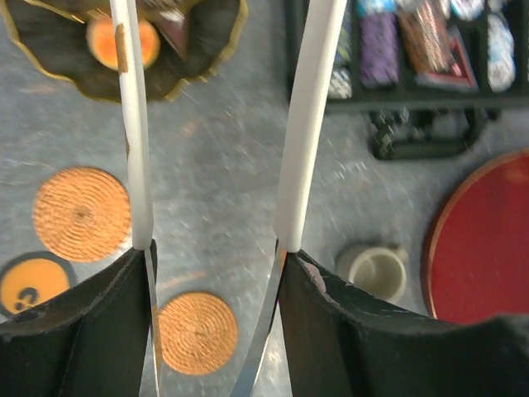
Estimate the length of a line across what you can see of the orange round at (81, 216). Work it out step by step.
Actual size: about 10.5 cm
Edge pixels: (81, 167), (81, 261)
Size in pixels = 261 - 167 = 94 px
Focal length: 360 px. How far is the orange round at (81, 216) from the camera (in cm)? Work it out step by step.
Depth = focal length * actual size / size in pixels = 360 * 10.5 / 94 = 40.2 cm
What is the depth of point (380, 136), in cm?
40.8
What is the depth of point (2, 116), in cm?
38.6
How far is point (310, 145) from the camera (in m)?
0.109
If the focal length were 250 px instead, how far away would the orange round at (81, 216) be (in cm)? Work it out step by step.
Depth = focal length * actual size / size in pixels = 250 * 10.5 / 94 = 27.9 cm
